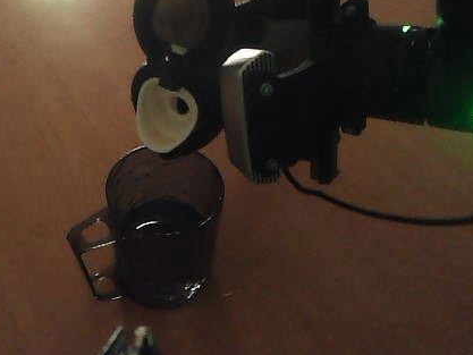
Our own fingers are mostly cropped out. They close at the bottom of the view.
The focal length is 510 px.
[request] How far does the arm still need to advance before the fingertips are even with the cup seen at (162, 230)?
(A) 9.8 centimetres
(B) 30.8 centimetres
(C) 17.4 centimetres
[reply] A
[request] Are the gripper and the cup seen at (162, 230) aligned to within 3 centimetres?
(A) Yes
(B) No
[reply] A
